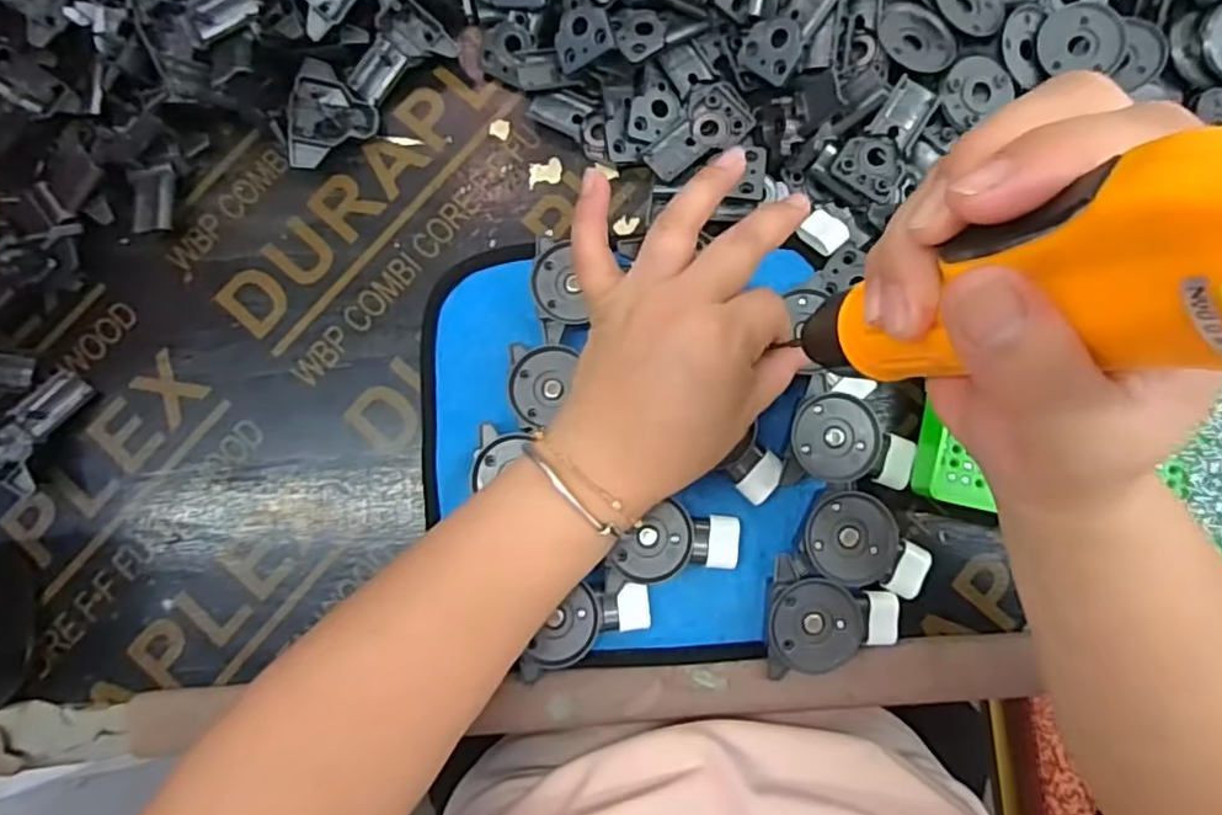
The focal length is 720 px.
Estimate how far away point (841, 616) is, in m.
0.334
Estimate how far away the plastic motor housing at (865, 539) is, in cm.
35.2
